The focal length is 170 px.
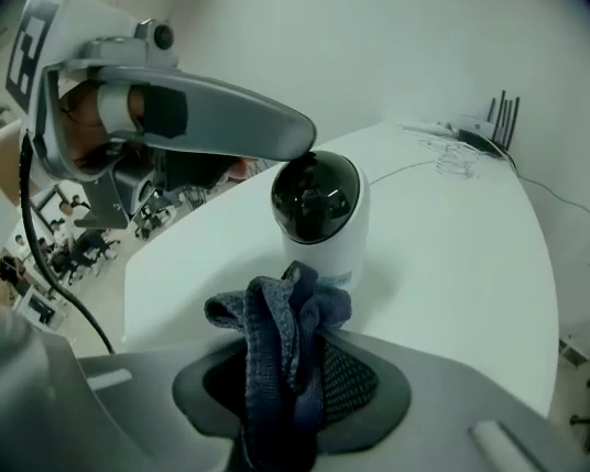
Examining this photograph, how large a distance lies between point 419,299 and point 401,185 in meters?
0.17

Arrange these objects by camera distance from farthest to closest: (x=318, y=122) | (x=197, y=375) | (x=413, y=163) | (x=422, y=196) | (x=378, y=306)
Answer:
1. (x=318, y=122)
2. (x=413, y=163)
3. (x=422, y=196)
4. (x=378, y=306)
5. (x=197, y=375)

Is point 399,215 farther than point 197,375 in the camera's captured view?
Yes

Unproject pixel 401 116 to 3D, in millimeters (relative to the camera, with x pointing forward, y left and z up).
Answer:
(560, -447, 519)

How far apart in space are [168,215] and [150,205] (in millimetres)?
305

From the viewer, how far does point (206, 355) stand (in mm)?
61

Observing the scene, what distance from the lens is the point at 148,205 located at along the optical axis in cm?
186.7

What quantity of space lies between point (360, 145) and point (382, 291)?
0.35m

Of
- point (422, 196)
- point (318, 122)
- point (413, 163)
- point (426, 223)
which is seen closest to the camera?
point (426, 223)

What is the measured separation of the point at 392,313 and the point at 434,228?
0.11 metres

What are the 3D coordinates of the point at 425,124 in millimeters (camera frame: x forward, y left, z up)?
(444, -457, 402)

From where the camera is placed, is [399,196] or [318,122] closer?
[399,196]

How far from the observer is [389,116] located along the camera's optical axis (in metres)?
0.58

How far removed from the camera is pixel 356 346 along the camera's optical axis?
70mm

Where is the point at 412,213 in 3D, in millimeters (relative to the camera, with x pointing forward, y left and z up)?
(168, -134, 27)

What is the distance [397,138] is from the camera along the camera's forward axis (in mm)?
359

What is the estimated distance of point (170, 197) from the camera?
2139mm

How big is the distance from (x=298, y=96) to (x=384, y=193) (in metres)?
1.14

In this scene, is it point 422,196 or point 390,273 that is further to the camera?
point 422,196

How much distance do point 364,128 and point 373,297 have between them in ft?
1.79

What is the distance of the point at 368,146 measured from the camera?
334 millimetres

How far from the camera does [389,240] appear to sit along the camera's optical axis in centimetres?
15.1

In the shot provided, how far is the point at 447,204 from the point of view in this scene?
0.544 ft
